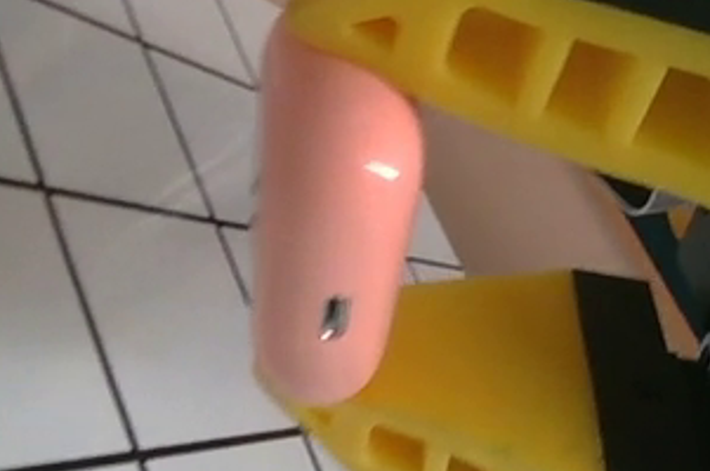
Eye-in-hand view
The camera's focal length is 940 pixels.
Question: how wide the salmon-pink charging case seen at (343, 137) is?
Answer: about 2.1 cm

Question: distance camera the salmon-pink charging case seen at (343, 137)
Answer: about 11.7 cm

